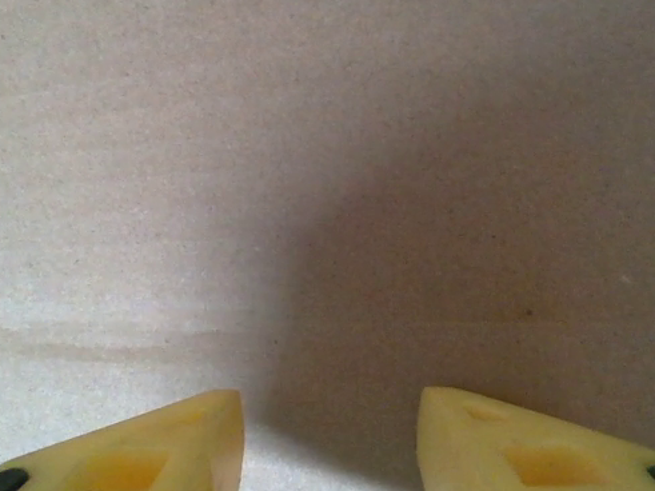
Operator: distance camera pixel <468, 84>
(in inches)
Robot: Around 3.3 inches.
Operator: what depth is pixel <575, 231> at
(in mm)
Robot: Around 83 millimetres.
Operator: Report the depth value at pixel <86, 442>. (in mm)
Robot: Around 72 millimetres.
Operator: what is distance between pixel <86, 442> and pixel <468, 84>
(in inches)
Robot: Around 3.0 inches.
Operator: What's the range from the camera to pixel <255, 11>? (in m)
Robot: Around 0.091 metres.
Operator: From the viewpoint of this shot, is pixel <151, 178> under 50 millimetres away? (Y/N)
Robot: N.
